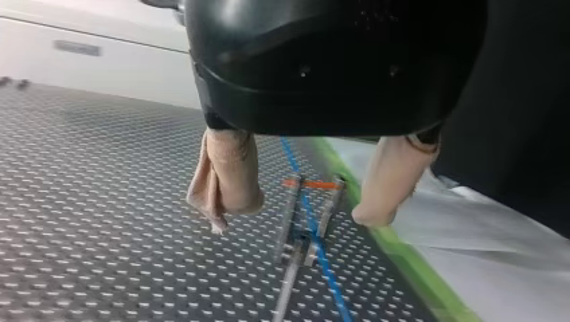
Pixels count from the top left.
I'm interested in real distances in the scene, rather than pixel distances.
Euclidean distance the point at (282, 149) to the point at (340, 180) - 519 millimeters
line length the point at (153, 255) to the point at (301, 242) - 207 millimeters
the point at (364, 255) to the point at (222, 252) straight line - 174 millimeters
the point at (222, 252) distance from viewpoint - 426 millimeters
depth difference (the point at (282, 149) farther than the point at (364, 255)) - 266 millimeters
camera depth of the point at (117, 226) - 425 millimeters
